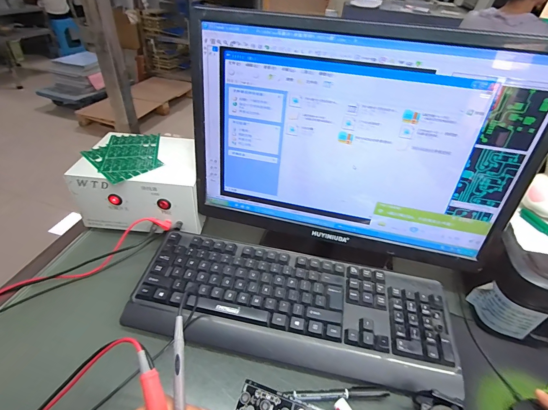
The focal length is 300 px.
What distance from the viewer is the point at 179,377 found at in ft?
0.90

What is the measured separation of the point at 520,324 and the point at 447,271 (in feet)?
0.44

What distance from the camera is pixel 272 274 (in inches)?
17.53

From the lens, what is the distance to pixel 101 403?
1.108ft

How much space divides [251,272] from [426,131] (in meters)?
0.30

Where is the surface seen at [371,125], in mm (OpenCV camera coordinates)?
(122, -100, 380)

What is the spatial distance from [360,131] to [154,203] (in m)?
0.34

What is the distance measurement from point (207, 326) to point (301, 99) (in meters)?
0.32

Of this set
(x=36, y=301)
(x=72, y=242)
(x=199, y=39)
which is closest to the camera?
(x=199, y=39)

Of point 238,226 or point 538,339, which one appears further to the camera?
point 238,226

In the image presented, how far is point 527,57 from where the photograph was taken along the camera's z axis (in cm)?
31.4

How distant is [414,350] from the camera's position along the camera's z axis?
38.0cm

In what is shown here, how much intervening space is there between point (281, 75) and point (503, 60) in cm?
24.0

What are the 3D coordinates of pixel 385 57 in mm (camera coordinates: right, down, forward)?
(125, -167, 342)

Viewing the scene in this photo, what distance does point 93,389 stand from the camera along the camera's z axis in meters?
0.34

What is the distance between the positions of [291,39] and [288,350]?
0.38m

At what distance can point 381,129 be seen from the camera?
38.1 cm

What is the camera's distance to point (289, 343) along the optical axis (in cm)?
38.5

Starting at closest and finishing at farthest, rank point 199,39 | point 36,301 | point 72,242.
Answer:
point 199,39, point 36,301, point 72,242

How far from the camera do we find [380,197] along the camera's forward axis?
1.386ft

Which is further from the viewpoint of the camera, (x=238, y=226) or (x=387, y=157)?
(x=238, y=226)

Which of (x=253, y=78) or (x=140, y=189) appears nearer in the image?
(x=253, y=78)

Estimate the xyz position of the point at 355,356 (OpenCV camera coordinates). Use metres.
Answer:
(0.101, 0.188, 0.377)
